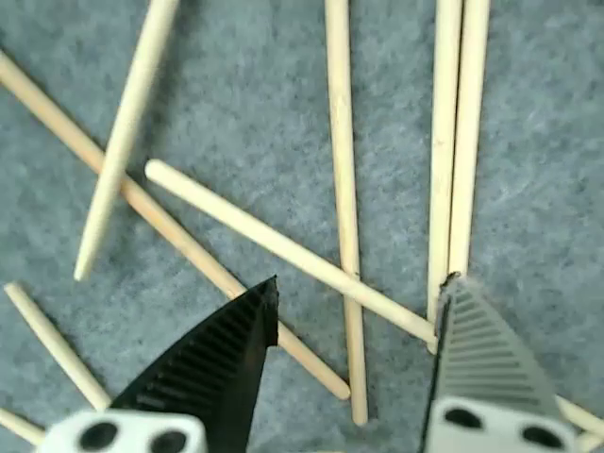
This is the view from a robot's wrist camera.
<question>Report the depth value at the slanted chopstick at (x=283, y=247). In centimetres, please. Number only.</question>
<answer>12.3</answer>
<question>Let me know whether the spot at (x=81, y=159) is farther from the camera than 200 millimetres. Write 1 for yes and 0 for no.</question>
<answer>0</answer>
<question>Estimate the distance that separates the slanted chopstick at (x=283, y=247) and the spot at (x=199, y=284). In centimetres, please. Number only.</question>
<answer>3.5</answer>
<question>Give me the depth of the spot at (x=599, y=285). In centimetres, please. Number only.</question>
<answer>13.4</answer>
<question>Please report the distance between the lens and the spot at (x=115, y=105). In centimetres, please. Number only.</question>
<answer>11.8</answer>
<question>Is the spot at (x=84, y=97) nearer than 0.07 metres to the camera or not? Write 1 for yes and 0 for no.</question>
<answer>0</answer>
